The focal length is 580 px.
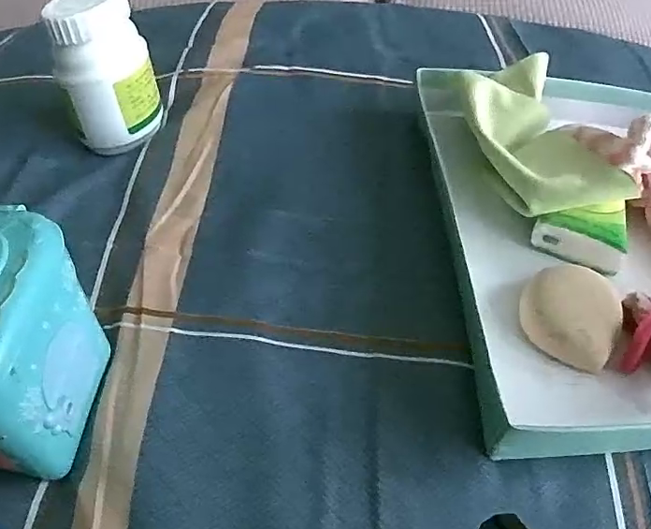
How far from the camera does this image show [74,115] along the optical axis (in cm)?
31.1

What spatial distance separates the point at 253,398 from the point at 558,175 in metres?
0.174

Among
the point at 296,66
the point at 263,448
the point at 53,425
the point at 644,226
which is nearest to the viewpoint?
the point at 53,425

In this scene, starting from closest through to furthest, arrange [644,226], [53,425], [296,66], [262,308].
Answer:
1. [53,425]
2. [262,308]
3. [644,226]
4. [296,66]

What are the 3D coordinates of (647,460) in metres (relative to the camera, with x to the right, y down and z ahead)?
(0.135, 0.072, 0.198)

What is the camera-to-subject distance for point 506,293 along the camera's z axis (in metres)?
0.251

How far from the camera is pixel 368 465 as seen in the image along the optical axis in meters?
0.197

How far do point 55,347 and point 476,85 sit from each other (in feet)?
0.806

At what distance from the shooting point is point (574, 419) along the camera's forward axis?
0.692 feet

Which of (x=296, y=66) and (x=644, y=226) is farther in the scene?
(x=296, y=66)

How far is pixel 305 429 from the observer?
20.7 centimetres

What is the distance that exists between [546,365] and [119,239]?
8.19 inches

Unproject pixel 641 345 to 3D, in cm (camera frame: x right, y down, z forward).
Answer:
(13.3, 2.8, 21.3)

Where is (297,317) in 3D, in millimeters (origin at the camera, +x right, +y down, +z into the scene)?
(-12, 22, 242)

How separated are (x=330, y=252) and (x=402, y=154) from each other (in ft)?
0.279

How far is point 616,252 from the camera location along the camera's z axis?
24.6 centimetres

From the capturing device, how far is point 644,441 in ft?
0.637

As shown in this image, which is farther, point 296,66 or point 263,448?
point 296,66

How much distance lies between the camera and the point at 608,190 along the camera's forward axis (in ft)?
0.798

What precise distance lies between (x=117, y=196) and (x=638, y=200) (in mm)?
278

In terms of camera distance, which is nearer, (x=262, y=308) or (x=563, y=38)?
(x=262, y=308)

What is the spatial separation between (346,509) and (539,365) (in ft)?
0.334

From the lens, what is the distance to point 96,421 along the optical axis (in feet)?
0.677
